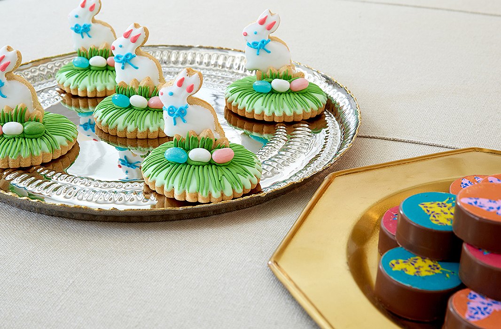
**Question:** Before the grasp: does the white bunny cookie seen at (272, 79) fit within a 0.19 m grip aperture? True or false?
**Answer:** True.

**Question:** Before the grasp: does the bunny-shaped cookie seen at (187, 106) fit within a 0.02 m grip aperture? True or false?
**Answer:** False.

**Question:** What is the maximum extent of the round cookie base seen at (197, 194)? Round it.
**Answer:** I make the round cookie base seen at (197, 194) about 0.07 m.

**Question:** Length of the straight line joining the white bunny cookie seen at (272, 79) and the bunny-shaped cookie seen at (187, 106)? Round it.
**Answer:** Somewhere around 0.13 m.

